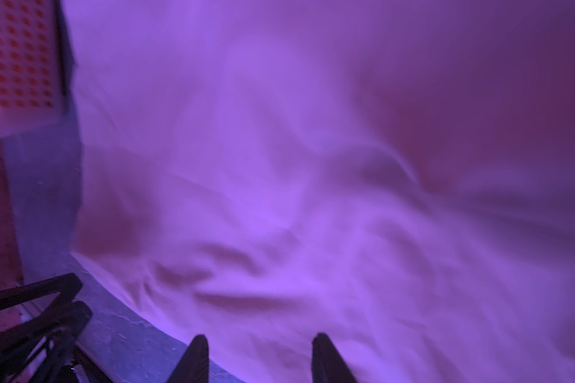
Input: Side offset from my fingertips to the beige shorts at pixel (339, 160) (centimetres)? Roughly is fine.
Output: To line the gripper up with the beige shorts at pixel (339, 160), it needs to move 5 cm right.
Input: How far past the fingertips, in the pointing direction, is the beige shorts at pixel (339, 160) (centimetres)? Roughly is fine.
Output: The along-axis distance from the fingertips to the beige shorts at pixel (339, 160) works out to 8 cm.
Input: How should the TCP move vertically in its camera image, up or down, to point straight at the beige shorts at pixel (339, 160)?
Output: For pointing at the beige shorts at pixel (339, 160), the required shift in the wrist image is up.
